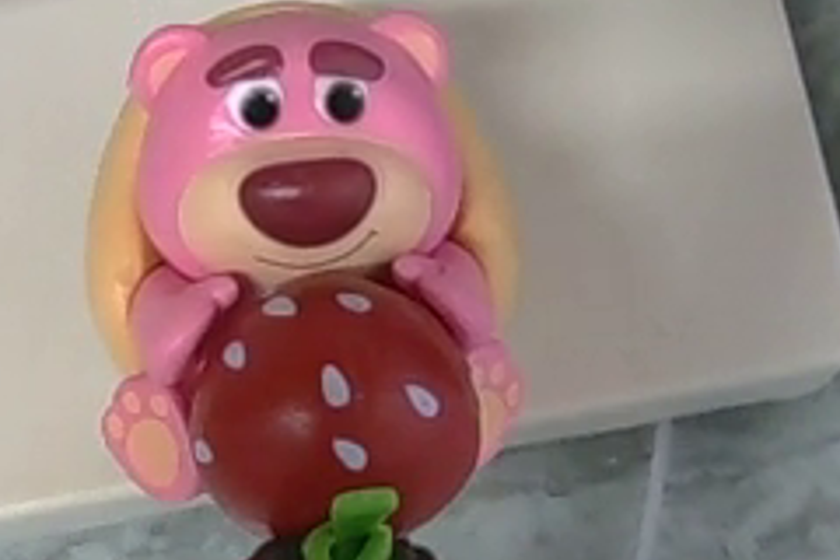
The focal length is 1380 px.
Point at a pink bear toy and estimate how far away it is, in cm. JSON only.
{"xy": [299, 138], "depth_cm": 14.6}
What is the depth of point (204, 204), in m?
0.147
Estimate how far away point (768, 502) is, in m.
0.219
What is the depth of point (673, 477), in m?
0.219
